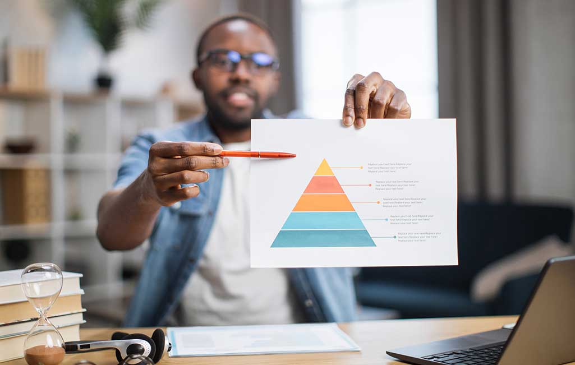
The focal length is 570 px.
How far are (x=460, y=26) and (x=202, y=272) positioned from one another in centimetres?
291

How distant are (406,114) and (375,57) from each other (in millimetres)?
3352

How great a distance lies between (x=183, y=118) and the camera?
466 cm

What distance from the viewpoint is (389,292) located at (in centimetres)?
348

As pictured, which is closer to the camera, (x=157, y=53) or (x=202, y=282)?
(x=202, y=282)

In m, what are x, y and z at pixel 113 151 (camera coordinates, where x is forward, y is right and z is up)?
(4.05, -1.23, 0.22)

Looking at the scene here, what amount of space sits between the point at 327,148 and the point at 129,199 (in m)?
0.47

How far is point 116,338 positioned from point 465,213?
2955mm

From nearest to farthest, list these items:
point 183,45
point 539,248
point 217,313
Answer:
point 217,313 → point 539,248 → point 183,45

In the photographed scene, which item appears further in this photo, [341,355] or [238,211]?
[238,211]

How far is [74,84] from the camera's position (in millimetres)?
4281

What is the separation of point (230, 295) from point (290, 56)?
3350mm

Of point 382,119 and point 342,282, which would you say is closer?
point 382,119

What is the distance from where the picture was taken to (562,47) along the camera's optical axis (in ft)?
11.8

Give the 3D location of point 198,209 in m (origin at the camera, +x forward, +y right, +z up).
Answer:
(1.71, -0.26, -0.08)

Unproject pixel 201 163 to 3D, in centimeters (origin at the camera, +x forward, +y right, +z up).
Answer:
(106, -16, 3)

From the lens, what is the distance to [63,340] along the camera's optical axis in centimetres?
102

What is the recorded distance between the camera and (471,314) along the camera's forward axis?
312 cm

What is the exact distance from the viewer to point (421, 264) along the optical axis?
1105mm

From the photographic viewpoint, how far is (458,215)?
3723 millimetres

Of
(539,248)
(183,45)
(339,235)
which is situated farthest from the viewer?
(183,45)

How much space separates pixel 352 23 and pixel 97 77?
6.59ft

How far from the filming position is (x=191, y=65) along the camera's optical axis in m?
5.10
